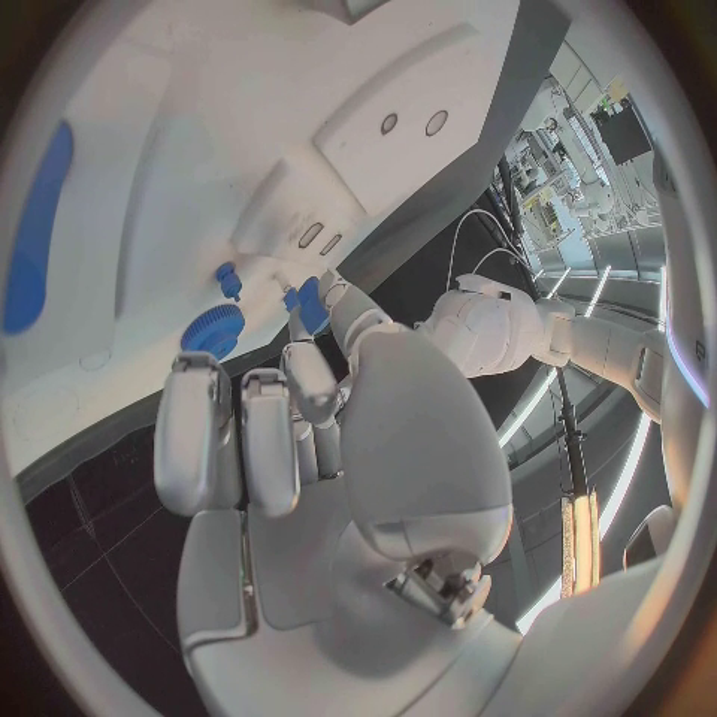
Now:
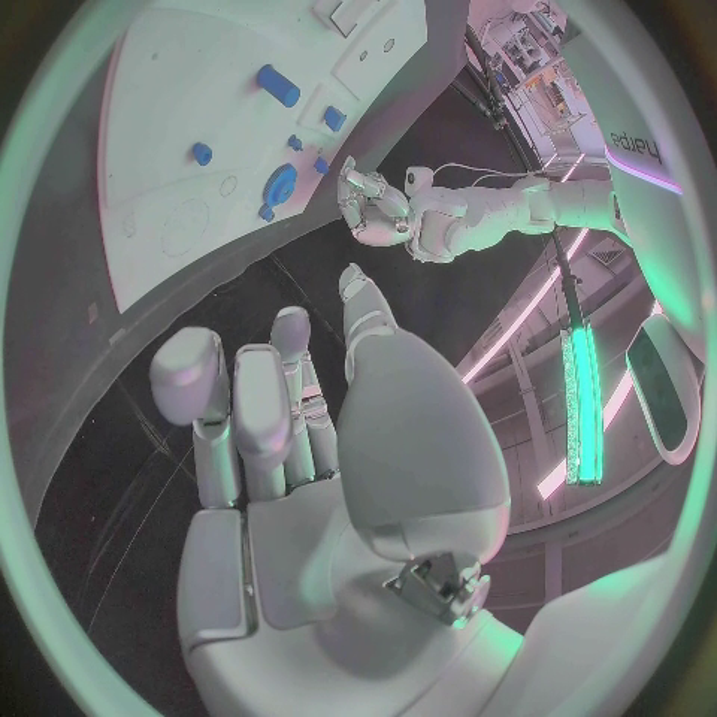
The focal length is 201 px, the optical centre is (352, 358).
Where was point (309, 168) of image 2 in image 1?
[275, 301]
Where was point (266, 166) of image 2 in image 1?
[175, 316]
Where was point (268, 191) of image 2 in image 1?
[186, 351]
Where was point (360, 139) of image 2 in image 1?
[360, 262]
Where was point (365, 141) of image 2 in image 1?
[366, 264]
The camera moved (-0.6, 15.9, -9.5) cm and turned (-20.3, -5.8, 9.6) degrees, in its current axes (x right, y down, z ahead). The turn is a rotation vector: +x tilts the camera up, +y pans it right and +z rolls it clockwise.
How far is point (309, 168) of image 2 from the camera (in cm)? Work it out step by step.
Match in image 1: (275, 301)
Lens distortion: too large to triangulate
Estimated depth ~ 29.2 cm
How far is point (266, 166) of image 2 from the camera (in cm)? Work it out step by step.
Match in image 1: (175, 316)
Lens distortion: too large to triangulate
Estimated depth ~ 20.2 cm
